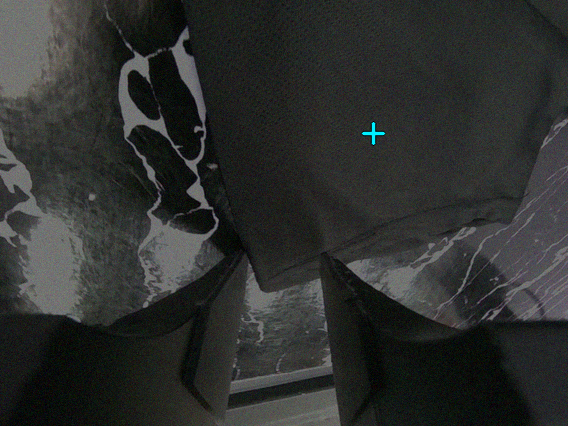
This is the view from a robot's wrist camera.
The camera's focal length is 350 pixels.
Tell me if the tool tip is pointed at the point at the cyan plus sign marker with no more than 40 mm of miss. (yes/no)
no
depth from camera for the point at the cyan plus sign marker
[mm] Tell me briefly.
About 130 mm.
